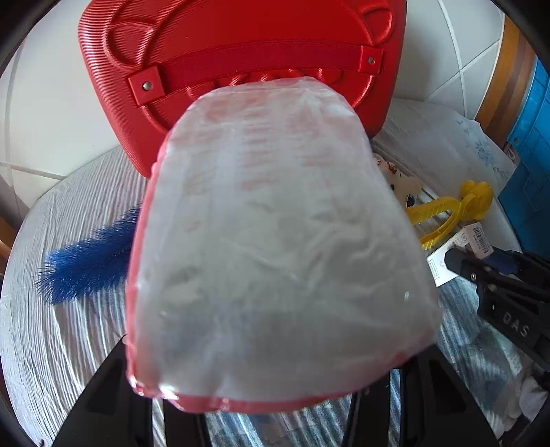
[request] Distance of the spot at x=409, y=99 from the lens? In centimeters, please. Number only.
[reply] 34.7
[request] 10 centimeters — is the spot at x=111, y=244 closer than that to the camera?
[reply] no
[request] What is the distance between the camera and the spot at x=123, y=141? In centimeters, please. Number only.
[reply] 13.5
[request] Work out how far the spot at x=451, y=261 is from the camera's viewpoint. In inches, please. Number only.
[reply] 4.5
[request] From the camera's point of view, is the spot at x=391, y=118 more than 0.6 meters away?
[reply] no
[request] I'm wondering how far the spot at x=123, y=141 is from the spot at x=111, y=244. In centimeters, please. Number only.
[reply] 10.0
